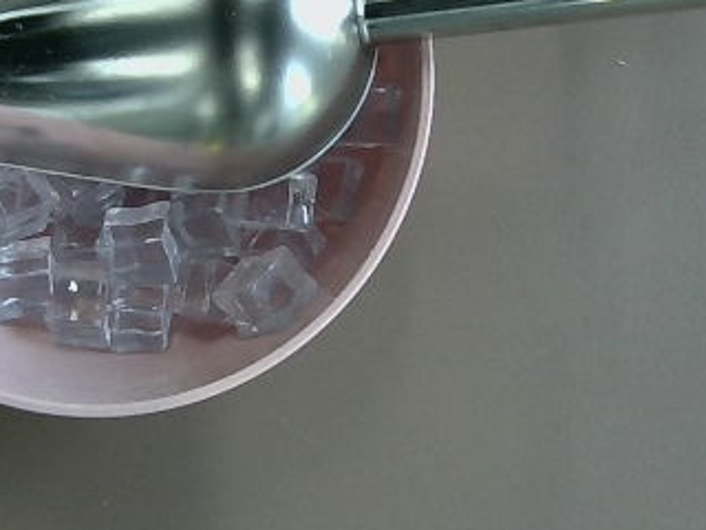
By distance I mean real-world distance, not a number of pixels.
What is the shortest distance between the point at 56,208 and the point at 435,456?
0.560 feet

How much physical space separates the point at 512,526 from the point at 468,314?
81 mm

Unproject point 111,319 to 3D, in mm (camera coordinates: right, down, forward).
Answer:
(-82, 18, 343)

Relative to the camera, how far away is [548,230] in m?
0.401

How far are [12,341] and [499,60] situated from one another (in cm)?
21.2

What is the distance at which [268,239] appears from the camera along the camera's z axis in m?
0.336

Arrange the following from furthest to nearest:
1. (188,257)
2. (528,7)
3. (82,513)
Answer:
(82,513) → (188,257) → (528,7)

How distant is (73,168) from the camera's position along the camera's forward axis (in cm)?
31.9

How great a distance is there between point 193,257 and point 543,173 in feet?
0.480

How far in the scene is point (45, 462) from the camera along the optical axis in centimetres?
39.1

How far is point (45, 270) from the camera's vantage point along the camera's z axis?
339 mm

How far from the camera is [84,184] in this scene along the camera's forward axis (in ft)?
1.091

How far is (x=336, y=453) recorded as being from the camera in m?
0.395

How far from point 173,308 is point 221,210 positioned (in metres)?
0.038

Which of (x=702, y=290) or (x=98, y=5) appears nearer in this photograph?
(x=98, y=5)

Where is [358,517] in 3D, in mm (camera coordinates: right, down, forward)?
(2, 96, 394)

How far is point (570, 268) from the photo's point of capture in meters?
0.400

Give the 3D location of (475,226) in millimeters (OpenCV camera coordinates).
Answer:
(47, -15, 400)

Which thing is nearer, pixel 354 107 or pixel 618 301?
pixel 354 107

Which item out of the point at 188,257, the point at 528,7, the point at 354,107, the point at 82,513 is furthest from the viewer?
the point at 82,513

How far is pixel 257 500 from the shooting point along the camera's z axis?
39.3cm

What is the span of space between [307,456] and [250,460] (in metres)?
0.022

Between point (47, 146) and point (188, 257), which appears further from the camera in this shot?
point (188, 257)
